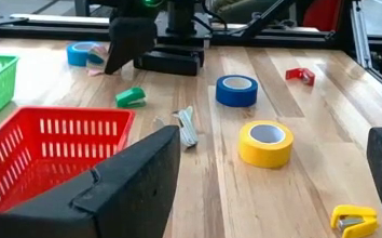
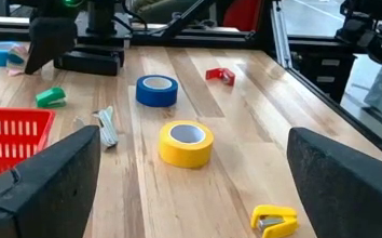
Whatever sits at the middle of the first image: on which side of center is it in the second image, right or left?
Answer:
left
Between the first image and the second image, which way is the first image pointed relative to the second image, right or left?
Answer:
left
